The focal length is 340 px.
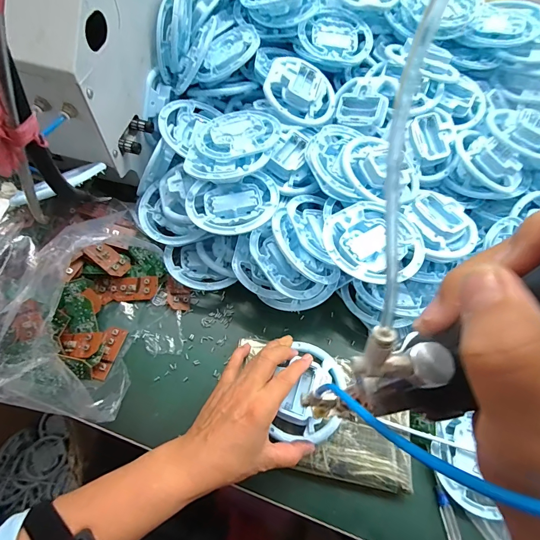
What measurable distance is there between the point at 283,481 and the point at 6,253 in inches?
14.65

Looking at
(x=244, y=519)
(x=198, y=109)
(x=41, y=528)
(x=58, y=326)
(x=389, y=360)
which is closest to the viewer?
(x=389, y=360)

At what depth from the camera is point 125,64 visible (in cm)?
39.0

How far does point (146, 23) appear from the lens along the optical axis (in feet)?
1.364

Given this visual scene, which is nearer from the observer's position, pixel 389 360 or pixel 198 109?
pixel 389 360

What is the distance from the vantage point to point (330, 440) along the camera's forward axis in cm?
35.4

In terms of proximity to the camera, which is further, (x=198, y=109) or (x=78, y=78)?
(x=198, y=109)

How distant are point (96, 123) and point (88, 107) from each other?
0.021 m

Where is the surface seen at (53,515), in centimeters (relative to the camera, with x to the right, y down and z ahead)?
(-17.1, 19.4, 26.8)

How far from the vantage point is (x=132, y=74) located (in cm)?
40.7

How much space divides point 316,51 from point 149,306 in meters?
0.413

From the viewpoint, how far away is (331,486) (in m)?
0.361

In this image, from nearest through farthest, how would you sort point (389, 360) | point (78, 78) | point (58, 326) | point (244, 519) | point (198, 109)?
1. point (389, 360)
2. point (78, 78)
3. point (58, 326)
4. point (198, 109)
5. point (244, 519)

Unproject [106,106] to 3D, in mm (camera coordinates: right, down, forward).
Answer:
(-181, -181, 376)

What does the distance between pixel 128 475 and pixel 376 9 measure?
0.652 m

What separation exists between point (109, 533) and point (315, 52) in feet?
1.895

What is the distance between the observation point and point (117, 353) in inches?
15.88

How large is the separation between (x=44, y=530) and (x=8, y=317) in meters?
0.179

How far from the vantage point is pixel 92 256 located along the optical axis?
16.25 inches

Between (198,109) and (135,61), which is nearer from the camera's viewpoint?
(135,61)

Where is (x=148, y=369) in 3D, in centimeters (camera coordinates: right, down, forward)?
(-14.2, 11.6, 39.5)

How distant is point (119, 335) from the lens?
41.2 cm

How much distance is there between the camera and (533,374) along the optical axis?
0.082 metres
